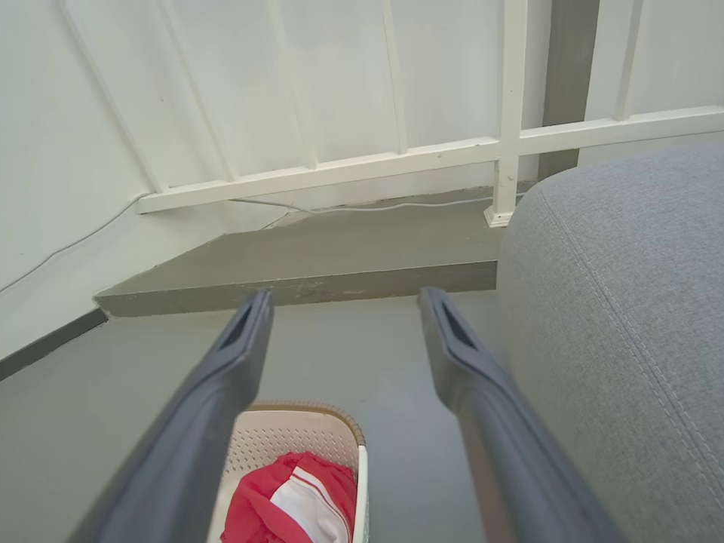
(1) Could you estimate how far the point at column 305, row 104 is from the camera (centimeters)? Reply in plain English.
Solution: The point at column 305, row 104 has a depth from the camera of 94.1 centimeters.
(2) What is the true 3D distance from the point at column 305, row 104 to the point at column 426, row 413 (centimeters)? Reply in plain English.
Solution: Taking depth into account, the point at column 305, row 104 and the point at column 426, row 413 are 78.6 centimeters apart.
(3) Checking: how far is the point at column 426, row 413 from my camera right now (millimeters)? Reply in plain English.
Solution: The camera is separated from the point at column 426, row 413 by 582 millimeters.
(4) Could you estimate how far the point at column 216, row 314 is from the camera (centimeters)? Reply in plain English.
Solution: The estimated depth of the point at column 216, row 314 from the camera is 87.5 centimeters.
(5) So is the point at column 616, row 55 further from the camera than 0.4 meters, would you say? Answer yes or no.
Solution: yes
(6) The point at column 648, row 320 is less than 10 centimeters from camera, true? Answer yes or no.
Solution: no
